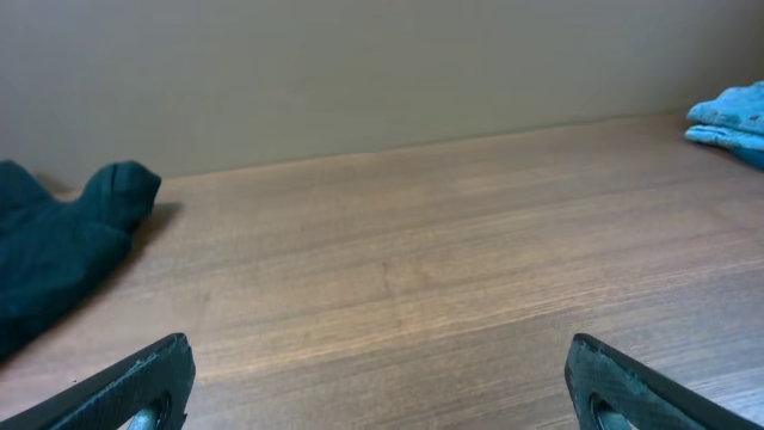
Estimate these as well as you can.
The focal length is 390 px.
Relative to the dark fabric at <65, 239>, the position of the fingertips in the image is lower.
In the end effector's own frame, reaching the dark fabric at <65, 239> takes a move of 30.3 centimeters to the left, 10.9 centimeters down and 24.7 centimeters forward.
